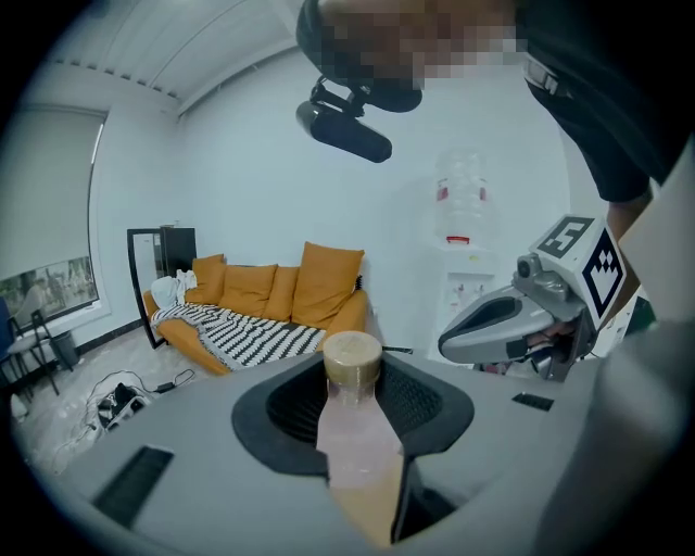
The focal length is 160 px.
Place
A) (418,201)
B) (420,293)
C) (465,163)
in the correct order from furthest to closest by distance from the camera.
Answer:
(420,293) > (418,201) > (465,163)

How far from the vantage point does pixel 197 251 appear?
146.6 centimetres

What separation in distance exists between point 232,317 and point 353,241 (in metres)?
0.96

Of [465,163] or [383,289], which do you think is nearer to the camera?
[465,163]

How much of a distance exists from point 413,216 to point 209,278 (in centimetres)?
171.1

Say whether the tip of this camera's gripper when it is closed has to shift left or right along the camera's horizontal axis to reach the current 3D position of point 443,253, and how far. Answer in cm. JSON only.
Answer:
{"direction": "right", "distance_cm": 43.6}

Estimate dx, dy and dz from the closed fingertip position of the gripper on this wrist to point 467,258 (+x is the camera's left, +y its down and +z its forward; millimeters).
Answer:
(-544, -121, 551)

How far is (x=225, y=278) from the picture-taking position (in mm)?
1176

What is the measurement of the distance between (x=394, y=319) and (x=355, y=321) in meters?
0.53

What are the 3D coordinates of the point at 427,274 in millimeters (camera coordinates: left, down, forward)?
(-528, 4, 1031)

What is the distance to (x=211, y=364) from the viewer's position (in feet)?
2.13

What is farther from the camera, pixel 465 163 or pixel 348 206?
pixel 348 206

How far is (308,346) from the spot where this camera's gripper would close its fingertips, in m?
0.73

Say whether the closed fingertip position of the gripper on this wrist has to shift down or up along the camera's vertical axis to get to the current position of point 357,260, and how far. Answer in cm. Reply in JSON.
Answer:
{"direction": "up", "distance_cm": 13.9}

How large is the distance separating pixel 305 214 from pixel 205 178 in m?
1.33

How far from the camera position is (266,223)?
1.21 meters

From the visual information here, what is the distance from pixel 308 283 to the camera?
3.329ft

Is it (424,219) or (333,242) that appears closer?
(424,219)

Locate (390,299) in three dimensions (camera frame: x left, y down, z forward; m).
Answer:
(-0.297, 0.179, 1.123)

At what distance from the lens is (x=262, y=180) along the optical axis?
114.0cm

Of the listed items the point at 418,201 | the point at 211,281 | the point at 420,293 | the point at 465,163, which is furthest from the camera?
the point at 211,281

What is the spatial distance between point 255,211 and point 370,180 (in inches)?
36.99

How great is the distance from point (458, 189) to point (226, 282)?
167.9 centimetres

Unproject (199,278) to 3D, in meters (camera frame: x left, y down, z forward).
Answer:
(1.380, 0.046, 1.221)

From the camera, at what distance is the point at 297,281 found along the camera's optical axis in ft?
3.48

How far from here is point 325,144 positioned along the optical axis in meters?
0.99

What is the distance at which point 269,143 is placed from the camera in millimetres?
1063
